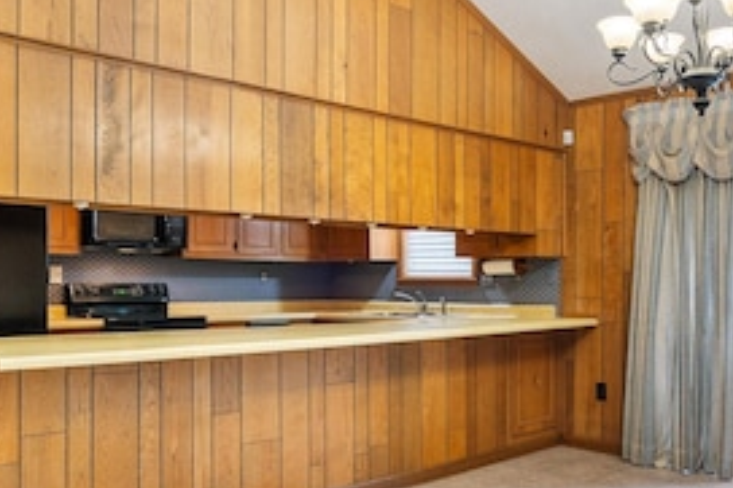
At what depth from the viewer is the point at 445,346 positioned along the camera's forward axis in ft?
16.4

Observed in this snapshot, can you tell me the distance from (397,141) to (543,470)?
7.46ft

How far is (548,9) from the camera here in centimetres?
488

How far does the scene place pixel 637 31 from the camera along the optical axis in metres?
2.95

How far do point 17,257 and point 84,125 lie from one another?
5.94 feet

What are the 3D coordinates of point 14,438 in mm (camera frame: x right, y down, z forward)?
(-1379, 775, 3294)

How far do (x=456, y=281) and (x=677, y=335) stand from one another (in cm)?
191

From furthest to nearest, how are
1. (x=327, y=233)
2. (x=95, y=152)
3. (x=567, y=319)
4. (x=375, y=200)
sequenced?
1. (x=327, y=233)
2. (x=567, y=319)
3. (x=375, y=200)
4. (x=95, y=152)

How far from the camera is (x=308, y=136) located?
429cm

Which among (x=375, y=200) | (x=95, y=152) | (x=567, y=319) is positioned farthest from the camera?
(x=567, y=319)

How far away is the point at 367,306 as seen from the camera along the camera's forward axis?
706cm

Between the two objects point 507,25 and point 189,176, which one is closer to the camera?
point 189,176

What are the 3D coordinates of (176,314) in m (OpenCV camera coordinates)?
(-1.42, 0.54, 6.24)

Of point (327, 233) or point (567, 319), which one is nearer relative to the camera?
point (567, 319)

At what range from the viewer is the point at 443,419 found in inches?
194

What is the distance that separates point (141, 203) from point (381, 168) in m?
1.47

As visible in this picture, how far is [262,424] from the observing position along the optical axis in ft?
13.3

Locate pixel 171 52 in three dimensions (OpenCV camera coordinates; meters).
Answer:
(-0.86, -0.86, 3.75)

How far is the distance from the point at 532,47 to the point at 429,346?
83.1 inches

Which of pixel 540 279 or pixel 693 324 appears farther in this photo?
pixel 540 279

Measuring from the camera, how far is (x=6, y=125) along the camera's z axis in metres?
3.29

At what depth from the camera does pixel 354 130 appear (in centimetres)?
450

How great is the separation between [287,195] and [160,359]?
114cm
